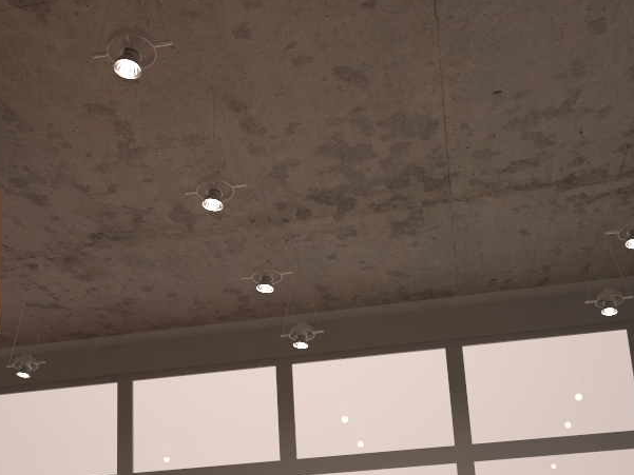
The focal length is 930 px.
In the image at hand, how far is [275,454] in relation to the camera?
5.38 meters

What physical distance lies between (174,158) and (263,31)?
2.91 ft

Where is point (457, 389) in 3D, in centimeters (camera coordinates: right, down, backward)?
(81, 87, -535)

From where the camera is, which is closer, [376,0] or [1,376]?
[376,0]

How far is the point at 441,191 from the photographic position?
4.36 meters

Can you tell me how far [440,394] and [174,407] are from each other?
1.62 metres

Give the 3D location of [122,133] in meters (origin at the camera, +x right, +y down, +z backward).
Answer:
(-0.76, -0.41, -3.75)

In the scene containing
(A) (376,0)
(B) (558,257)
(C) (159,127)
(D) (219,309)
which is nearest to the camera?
(A) (376,0)

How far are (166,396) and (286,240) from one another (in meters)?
1.53

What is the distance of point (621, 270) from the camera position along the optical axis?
5.38 m

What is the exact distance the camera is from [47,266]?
4.86m

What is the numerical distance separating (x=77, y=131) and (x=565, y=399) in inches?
121

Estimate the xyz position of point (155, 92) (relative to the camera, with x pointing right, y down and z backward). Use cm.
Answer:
(-59, -52, -352)

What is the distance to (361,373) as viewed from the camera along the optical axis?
5497mm

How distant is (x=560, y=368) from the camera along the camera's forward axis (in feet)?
17.4

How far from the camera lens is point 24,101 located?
3.52m

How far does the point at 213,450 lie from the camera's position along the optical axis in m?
5.46

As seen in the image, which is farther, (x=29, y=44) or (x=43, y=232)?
(x=43, y=232)

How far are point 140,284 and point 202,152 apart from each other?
1464 millimetres

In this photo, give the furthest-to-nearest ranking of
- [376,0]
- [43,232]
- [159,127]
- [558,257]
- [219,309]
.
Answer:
[219,309] → [558,257] → [43,232] → [159,127] → [376,0]

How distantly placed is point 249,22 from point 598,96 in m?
1.41

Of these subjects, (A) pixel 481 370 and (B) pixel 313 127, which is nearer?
(B) pixel 313 127

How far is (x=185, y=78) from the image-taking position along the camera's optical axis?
3456 millimetres
